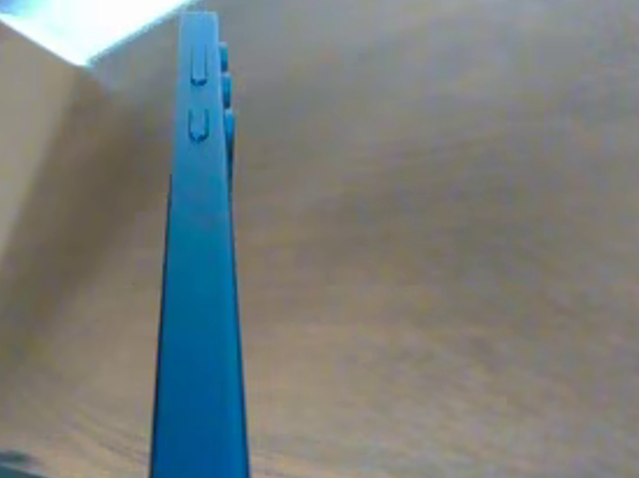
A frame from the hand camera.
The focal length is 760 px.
Tell me if the point at (x=472, y=133) is beyond 0.2m from the camera.
yes
Tell me if the point at (x=328, y=323) is beyond 0.5m from the camera.
no
Tell me if the point at (x=121, y=68) is beyond 0.41m from the camera.
yes
Tell me if the point at (x=117, y=12) is beyond 0.4m from the camera.
yes
